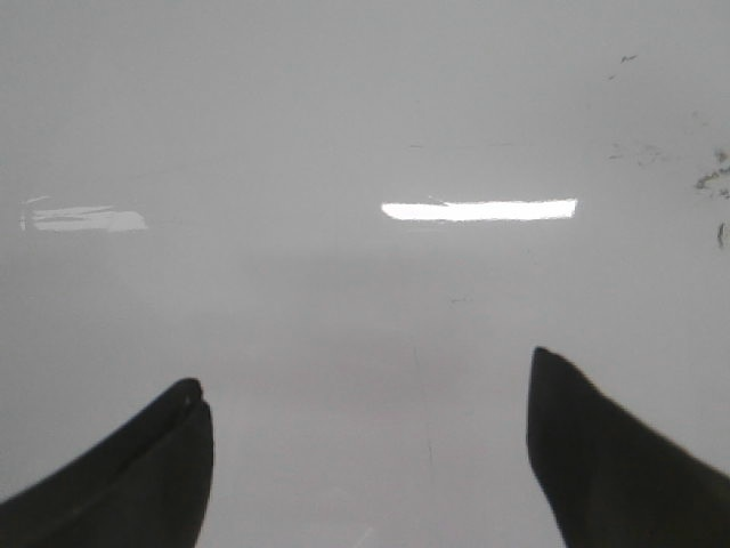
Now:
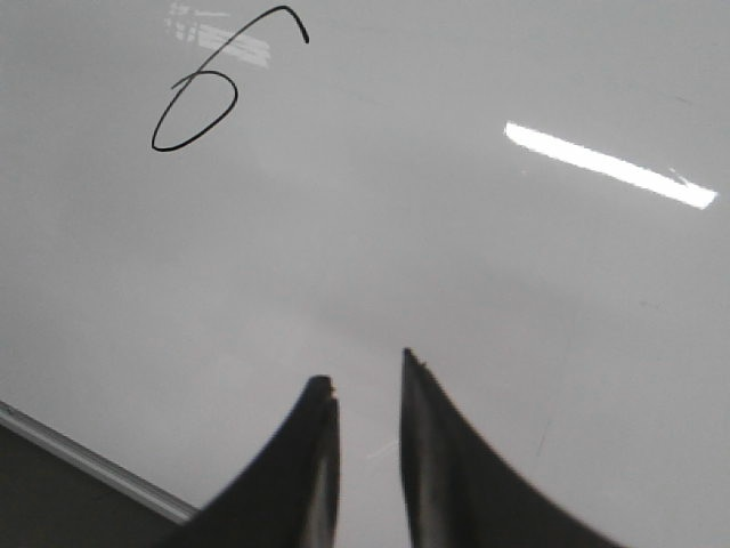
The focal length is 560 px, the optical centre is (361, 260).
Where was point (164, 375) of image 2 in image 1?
hidden
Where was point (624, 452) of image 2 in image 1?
[490, 424]
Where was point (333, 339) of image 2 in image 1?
[229, 430]
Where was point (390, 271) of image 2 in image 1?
[256, 351]
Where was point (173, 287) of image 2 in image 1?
[70, 443]
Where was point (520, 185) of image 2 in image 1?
[329, 244]
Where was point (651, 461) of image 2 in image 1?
[513, 422]
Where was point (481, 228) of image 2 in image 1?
[314, 288]
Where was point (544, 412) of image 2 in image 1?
[419, 418]
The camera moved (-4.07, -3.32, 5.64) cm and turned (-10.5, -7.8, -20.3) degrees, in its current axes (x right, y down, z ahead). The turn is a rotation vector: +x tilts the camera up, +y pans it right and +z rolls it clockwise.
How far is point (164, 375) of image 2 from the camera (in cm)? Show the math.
Same point in image 1: hidden, so can't triangulate
Estimated depth: about 38.7 cm
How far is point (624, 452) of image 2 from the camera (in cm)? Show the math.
Same point in image 1: (490, 424)
Lens distortion: small
Without the rotation = (490, 424) rotated by (10.5, 7.8, 20.3) degrees = (517, 370)
Parallax in x = 517 - 624 = -107 px
Pixels from centre = 517 - 361 = 156 px
Depth = (focal length * move right - pixels from centre * move ahead) / parallax = (560 * (-4.07) - 156 * 5.64) / (-107) = (-2279.2 - 879.84) / (-107) = -3159.04 / (-107) = 29.5 cm
